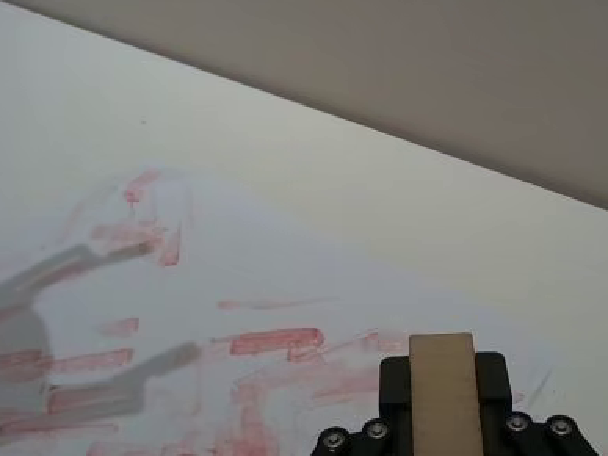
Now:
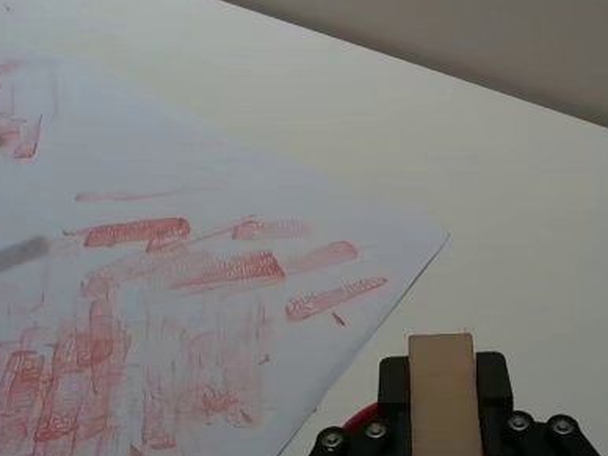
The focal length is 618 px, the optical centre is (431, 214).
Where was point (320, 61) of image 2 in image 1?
[423, 174]
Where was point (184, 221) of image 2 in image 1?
[317, 331]
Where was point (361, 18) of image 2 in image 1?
[457, 132]
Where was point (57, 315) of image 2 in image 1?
[213, 421]
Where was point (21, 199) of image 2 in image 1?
[171, 306]
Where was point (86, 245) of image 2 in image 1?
[233, 352]
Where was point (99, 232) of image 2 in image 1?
[242, 340]
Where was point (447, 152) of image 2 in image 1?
[550, 267]
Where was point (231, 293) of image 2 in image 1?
[367, 404]
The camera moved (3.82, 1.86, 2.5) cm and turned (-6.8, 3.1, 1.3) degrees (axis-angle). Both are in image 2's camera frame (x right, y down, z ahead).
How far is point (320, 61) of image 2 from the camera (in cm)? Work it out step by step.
In image 1: (423, 174)
Lens distortion: small
Without the rotation = (423, 174) rotated by (6.8, -3.1, -1.3) degrees = (387, 100)
Disparity in x = 387 - 320 = 67 px
Pixels from centre = 387 - 431 = -44 px
Depth = (focal length * move right - pixels from centre * move ahead) / disparity = (618 * 3.82 - (-44) * 2.5) / 67 = (2360.76 - (-110)) / 67 = 2470.76 / 67 = 36.9 cm
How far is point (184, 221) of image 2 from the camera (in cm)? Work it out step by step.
In image 1: (317, 331)
Lens distortion: small
Without the rotation = (317, 331) rotated by (6.8, -3.1, -1.3) degrees = (286, 260)
Disparity in x = 286 - 184 = 102 px
Pixels from centre = 286 - 431 = -145 px
Depth = (focal length * move right - pixels from centre * move ahead) / disparity = (618 * 3.82 - (-145) * 2.5) / 102 = (2360.76 - (-362.5)) / 102 = 2723.26 / 102 = 26.7 cm
